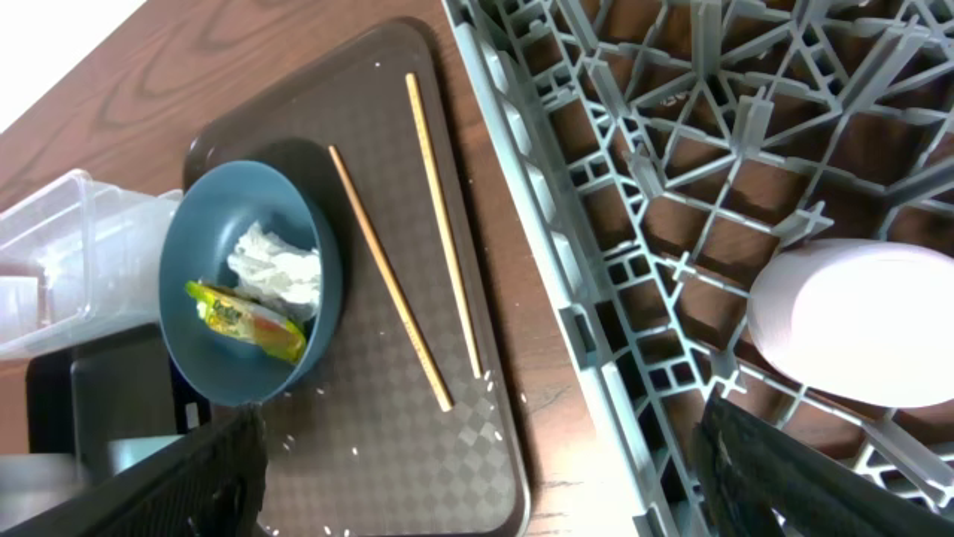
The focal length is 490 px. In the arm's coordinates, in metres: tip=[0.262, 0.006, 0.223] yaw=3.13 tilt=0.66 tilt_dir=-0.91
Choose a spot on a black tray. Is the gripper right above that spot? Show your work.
Black tray: pixel (389, 467)
Going straight down, the gripper lands at: (611, 360)
Error right in the image: about -0.182 m
Error up in the image: about -0.101 m
Image right, in the arm's axes = (cos(yaw), sin(yaw)) = (cos(3.13), sin(3.13)) = (-1.000, 0.012)
Image up, in the arm's axes = (-sin(yaw), cos(yaw)) = (-0.012, -1.000)
Move = error right * image right + error up * image up = -0.182 * (-1.000, 0.012) + (-0.101) * (-0.012, -1.000) = (0.183, 0.099) m
Target = tip + move = (0.262, 0.006) + (0.183, 0.099) = (0.445, 0.105) m
Distance to move = sqrt(0.183^2 + 0.099^2) = 0.208 m
Lined up (within 0.02 m)? 0.208 >= 0.02, so no
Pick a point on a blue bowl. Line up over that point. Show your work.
Blue bowl: pixel (243, 193)
Going straight down, the gripper lands at: (611, 360)
Error right in the image: about -0.321 m
Error up in the image: about 0.120 m
Image right, in the arm's axes = (cos(yaw), sin(yaw)) = (cos(3.13), sin(3.13)) = (-1.000, 0.012)
Image up, in the arm's axes = (-sin(yaw), cos(yaw)) = (-0.012, -1.000)
Move = error right * image right + error up * image up = -0.321 * (-1.000, 0.012) + 0.120 * (-0.012, -1.000) = (0.320, -0.124) m
Target = tip + move = (0.262, 0.006) + (0.320, -0.124) = (0.582, -0.118) m
Distance to move = sqrt(0.320^2 + (-0.124)^2) = 0.343 m
Lined up before moving (within 0.02 m)? 0.343 >= 0.02, so no
